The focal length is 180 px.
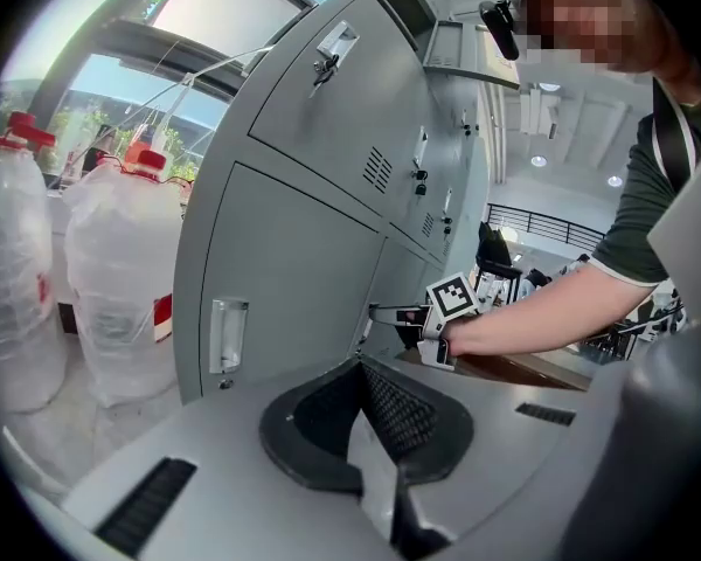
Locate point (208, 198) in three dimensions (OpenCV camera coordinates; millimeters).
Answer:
(-138, -78, 135)

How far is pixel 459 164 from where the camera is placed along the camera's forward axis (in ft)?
1.847

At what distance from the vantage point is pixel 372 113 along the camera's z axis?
224mm

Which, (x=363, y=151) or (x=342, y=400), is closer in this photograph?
(x=342, y=400)

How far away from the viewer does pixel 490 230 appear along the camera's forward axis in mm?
1156

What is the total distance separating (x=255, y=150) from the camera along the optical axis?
14.6 cm

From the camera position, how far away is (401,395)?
0.234 ft

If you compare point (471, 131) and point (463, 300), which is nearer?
point (463, 300)

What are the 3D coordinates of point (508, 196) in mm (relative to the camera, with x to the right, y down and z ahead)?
(4917, -2576, 4002)

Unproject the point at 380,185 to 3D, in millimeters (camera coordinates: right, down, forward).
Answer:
(54, -175, 296)

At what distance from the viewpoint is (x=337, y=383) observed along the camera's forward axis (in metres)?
0.083

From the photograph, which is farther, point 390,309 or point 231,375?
point 390,309

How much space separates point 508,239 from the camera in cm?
460.0

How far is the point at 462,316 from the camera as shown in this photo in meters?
0.260

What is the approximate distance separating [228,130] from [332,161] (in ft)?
0.446

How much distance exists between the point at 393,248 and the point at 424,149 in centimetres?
27.5

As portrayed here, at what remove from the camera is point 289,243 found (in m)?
0.215

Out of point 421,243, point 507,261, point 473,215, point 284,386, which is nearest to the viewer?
point 284,386

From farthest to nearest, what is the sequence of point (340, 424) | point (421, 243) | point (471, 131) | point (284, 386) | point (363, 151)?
point (471, 131)
point (421, 243)
point (284, 386)
point (363, 151)
point (340, 424)

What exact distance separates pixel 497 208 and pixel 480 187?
19.356 ft

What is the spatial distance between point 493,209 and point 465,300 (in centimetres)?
691.8

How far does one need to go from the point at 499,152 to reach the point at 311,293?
20.921 feet

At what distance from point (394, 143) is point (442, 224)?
0.399 metres
